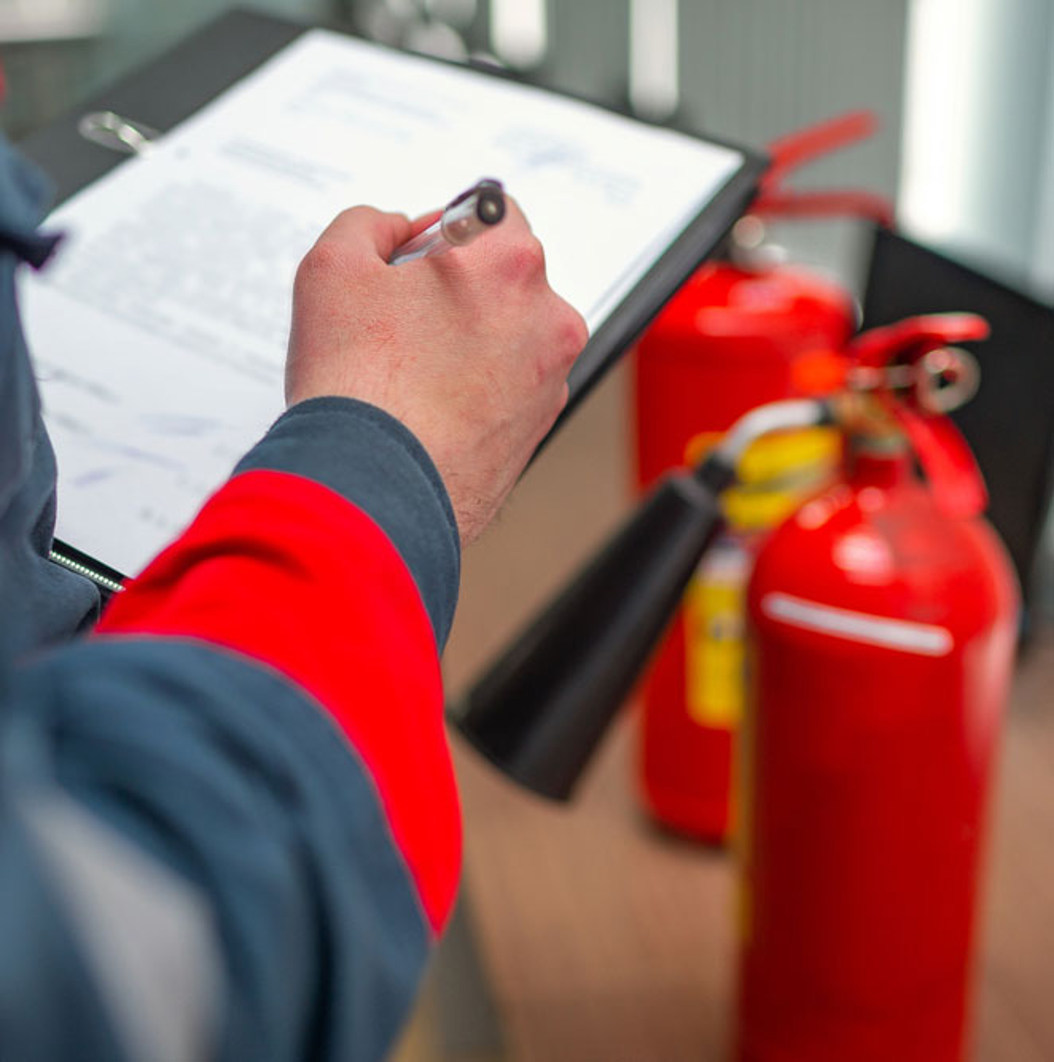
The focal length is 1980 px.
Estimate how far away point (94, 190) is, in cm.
77.2
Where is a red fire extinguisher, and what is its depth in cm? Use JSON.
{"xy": [691, 400], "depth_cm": 119.5}
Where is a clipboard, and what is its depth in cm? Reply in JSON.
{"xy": [261, 43], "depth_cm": 82.1}
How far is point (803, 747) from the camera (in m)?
0.944
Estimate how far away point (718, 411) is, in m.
1.192
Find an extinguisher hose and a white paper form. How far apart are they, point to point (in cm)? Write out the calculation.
Extinguisher hose: pixel (607, 623), depth ~ 87.3 cm
White paper form: pixel (245, 228), depth ~ 74.5 cm
Offset in the image plane ~ 20.9 cm
Depth offset = 87.3 - 74.5 = 12.8 cm
Straight-line distance = sqrt(offset in the image plane**2 + depth offset**2) = sqrt(20.9**2 + 12.8**2) = 24.5 cm
